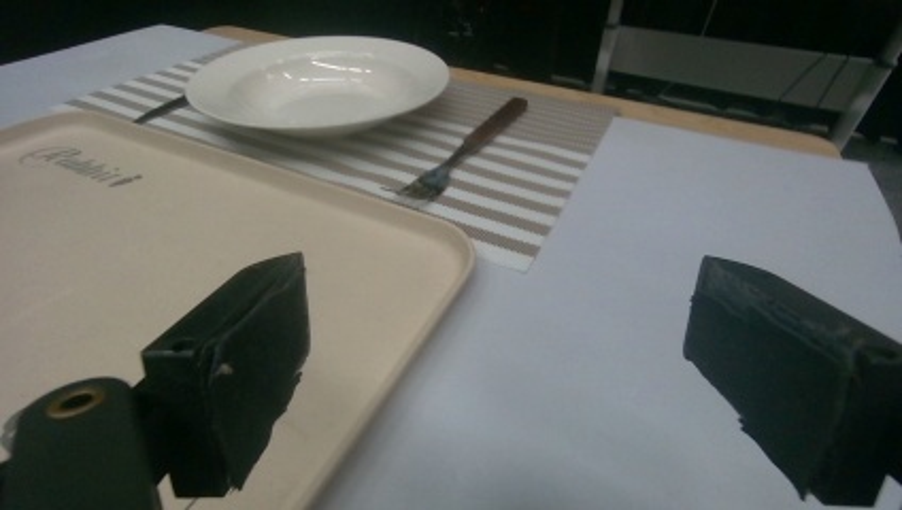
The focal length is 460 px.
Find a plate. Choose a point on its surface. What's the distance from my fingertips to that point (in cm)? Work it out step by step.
Where the fingertips would meet: pixel (486, 281), depth ≈ 11.2 cm
Plate: pixel (311, 86), depth ≈ 43.6 cm
Ahead = object depth - fingertip depth = 43.6 - 11.2 = 32.4 cm
Right of the fingertips ≈ -14.0 cm
Down from the fingertips ≈ -16.6 cm
Straight-line distance = √(ahead² + right² + down²) = √(32.4² + (-14.0)² + (-16.6)²) = 39.0 cm
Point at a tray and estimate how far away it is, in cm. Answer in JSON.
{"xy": [141, 213], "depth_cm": 28.7}
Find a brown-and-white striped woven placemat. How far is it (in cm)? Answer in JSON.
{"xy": [503, 200], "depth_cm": 30.9}
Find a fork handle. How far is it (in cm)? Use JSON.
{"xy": [511, 111], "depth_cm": 39.9}
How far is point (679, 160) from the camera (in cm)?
35.6
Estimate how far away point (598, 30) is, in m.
1.643
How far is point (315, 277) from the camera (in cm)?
24.6
